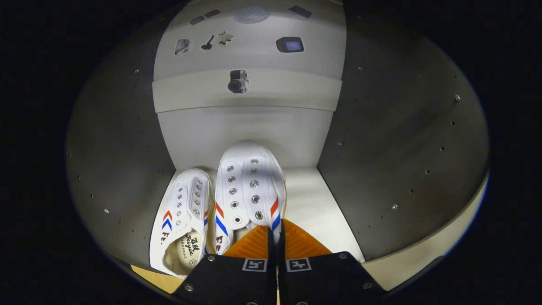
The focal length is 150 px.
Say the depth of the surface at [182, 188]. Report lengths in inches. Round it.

8 in

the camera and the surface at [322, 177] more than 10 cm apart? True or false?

True

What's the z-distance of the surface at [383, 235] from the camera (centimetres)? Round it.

11 cm

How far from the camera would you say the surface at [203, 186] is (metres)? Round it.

0.21 m

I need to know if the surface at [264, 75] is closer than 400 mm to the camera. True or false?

True

